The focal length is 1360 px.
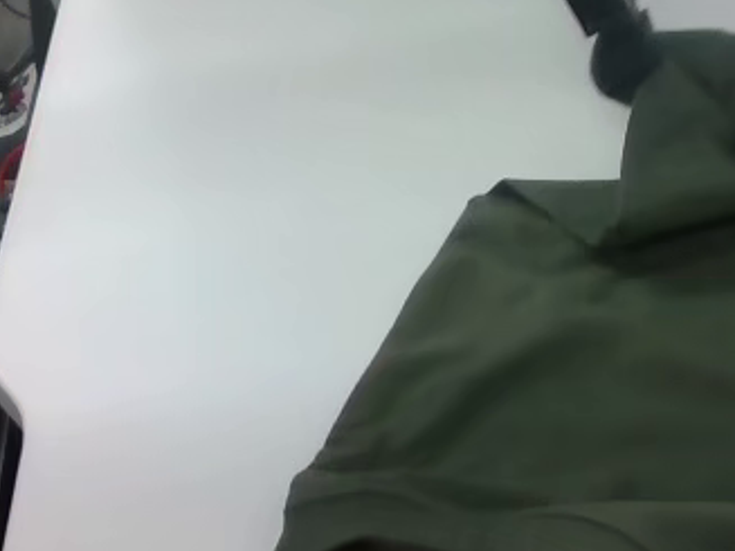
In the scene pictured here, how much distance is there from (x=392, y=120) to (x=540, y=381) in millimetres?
168

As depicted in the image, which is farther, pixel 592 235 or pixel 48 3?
pixel 48 3

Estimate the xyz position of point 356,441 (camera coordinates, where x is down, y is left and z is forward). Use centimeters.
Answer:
(4.9, 0.3, 40.8)

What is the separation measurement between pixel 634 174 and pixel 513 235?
0.166 feet

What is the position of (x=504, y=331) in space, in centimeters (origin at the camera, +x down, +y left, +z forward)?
(1.8, -4.4, 43.7)

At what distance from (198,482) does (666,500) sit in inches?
5.37

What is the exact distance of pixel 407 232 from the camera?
19.22 inches

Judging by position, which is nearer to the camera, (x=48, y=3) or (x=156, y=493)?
(x=156, y=493)

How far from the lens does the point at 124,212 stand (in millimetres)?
528

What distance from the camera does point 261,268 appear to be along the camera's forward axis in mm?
486

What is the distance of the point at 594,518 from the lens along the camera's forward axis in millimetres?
357

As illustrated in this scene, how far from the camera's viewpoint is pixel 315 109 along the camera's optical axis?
0.565 m

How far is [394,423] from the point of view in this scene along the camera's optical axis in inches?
16.17

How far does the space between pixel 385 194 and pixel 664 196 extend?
0.341 ft

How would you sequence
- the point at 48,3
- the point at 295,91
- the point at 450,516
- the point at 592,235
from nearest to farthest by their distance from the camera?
the point at 450,516 → the point at 592,235 → the point at 295,91 → the point at 48,3

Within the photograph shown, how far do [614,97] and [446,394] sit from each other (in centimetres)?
17.3

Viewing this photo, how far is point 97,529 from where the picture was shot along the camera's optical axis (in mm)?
403

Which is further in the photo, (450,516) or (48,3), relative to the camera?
(48,3)

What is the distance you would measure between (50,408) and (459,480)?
0.463 feet

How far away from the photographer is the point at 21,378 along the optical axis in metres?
0.461

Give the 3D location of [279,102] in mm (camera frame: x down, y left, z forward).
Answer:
(-74, 37, 575)

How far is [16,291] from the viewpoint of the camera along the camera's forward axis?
0.500 meters

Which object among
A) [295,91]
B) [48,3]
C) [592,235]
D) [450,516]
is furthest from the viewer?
[48,3]
